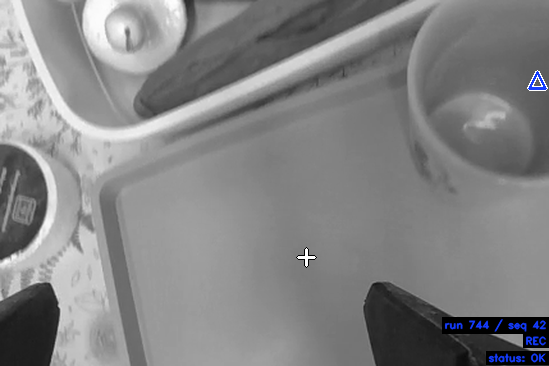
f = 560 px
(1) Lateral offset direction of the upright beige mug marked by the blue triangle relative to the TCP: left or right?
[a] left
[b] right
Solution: b
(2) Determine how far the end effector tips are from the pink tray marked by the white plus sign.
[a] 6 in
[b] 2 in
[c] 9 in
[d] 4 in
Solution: c
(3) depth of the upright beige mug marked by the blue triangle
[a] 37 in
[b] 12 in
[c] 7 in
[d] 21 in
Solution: b
